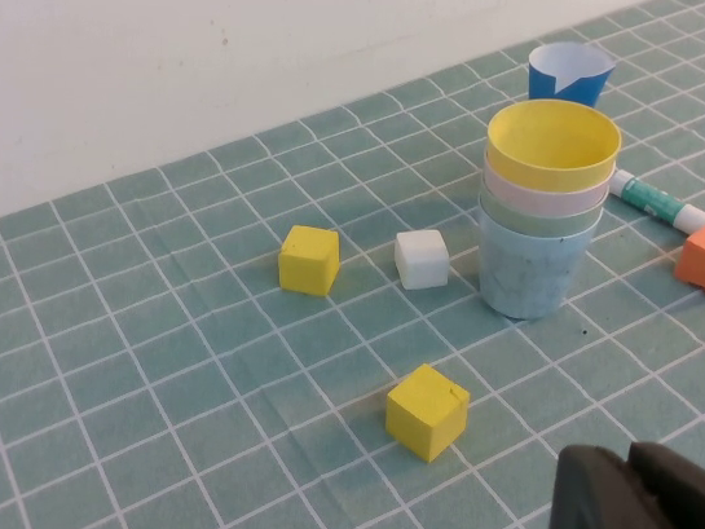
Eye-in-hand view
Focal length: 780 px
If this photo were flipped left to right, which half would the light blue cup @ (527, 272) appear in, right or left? Left
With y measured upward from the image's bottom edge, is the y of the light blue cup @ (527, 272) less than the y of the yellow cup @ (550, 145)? Yes
